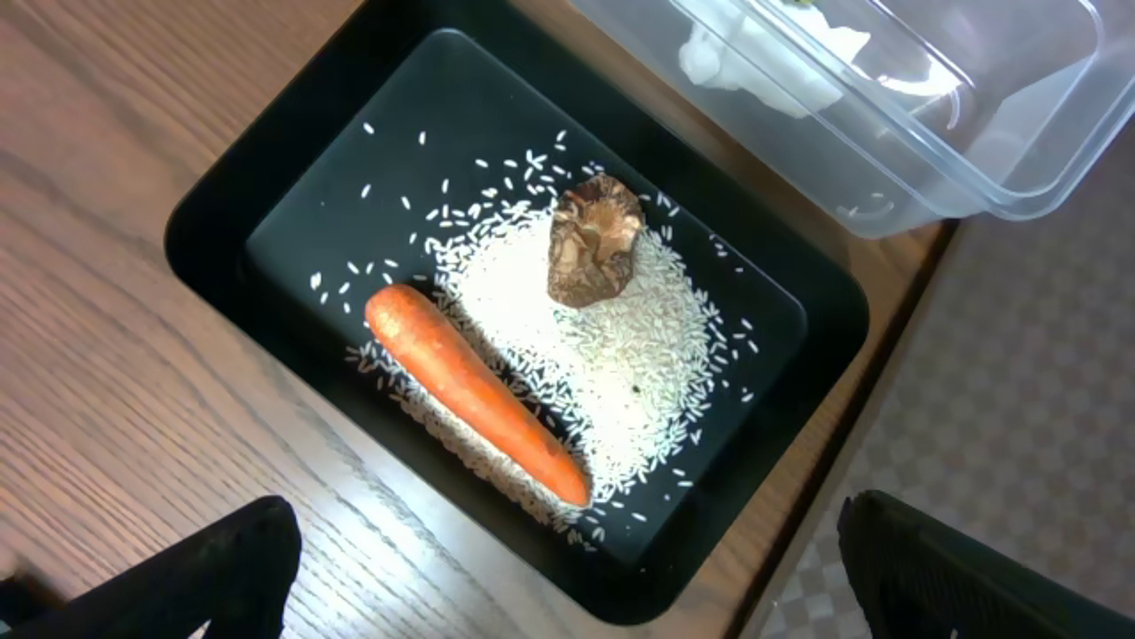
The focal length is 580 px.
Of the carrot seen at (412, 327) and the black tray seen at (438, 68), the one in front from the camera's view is the carrot.
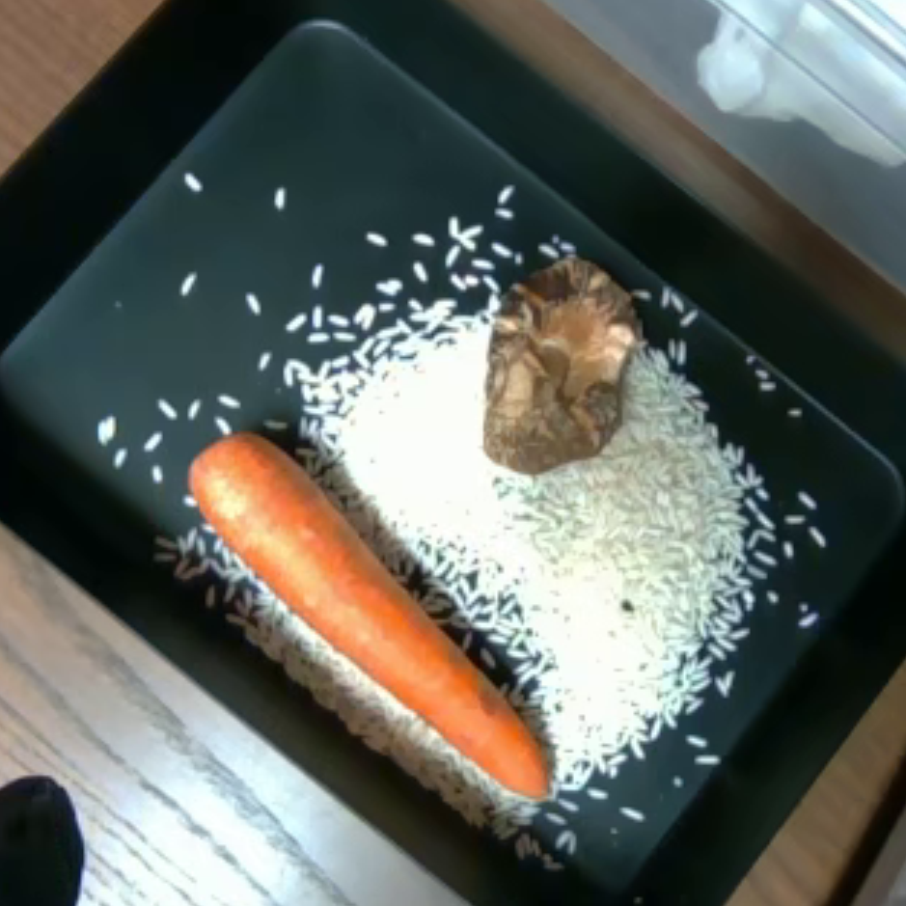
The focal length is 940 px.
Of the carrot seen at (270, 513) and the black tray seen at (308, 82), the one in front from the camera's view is the carrot.
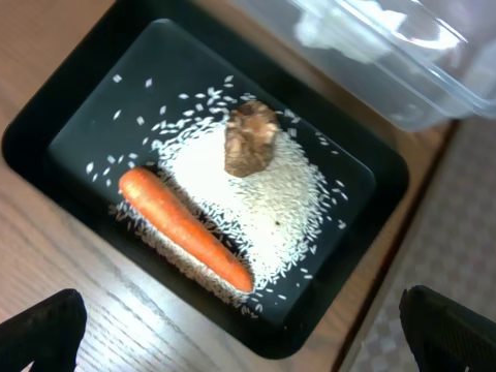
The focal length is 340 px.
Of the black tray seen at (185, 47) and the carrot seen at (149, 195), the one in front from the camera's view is the carrot.
